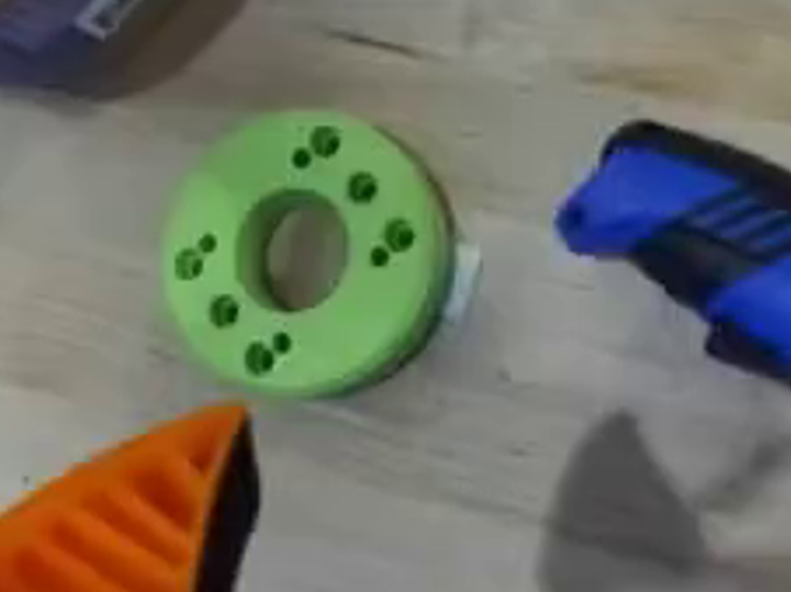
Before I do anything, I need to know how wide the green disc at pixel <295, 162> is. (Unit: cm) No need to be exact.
9 centimetres wide.

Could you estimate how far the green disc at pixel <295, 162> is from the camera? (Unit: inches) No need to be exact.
Approximately 16 inches.

